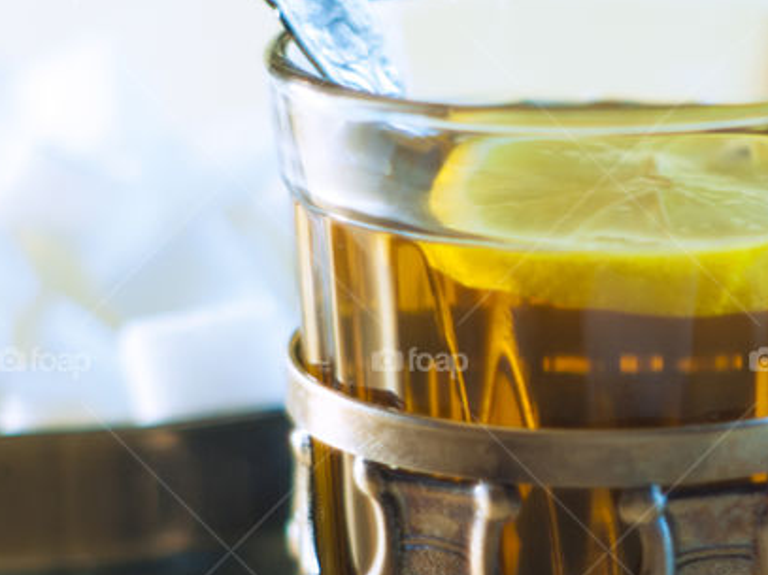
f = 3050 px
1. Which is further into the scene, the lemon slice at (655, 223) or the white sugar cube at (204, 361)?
The white sugar cube lies farther out.
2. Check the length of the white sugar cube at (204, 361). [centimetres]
It's about 2.2 centimeters long.
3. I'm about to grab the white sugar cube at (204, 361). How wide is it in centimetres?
Roughly 1.4 centimeters.
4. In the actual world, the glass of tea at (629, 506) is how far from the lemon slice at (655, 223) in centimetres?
Roughly 3.1 centimeters.
